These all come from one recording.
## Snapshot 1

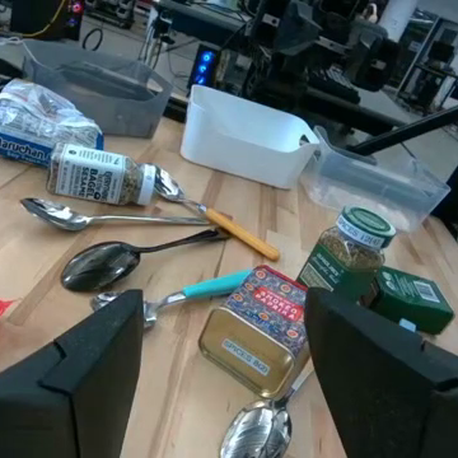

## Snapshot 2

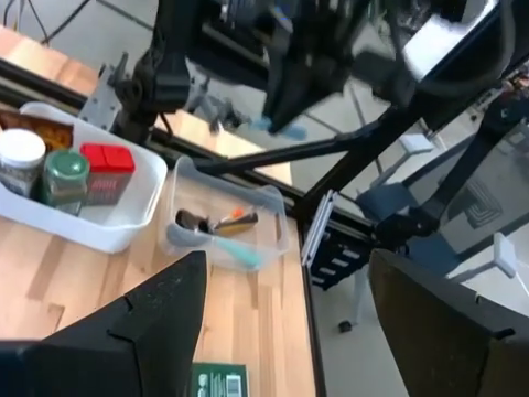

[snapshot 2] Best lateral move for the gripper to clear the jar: right.
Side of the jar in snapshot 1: left.
